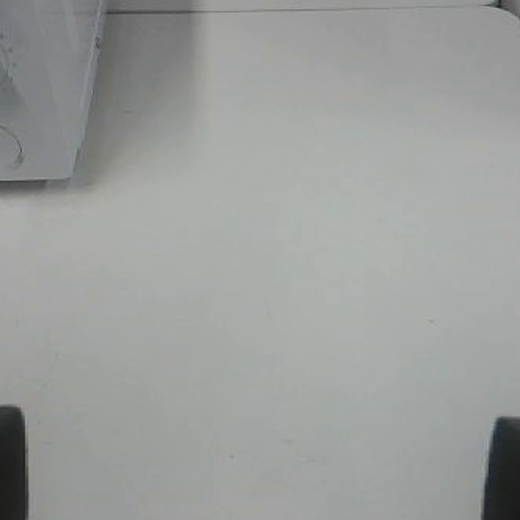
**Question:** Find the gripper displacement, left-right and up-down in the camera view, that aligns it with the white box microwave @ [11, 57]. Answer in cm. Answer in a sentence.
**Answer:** The sideways and vertical offset from the gripper's axis to the white box microwave @ [11, 57] is 13.3 cm left and 2.1 cm up.

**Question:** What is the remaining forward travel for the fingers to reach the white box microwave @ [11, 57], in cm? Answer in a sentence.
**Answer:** Moving straight along its axis, the tool tip reaches the level of the white box microwave @ [11, 57] after 35.4 cm.

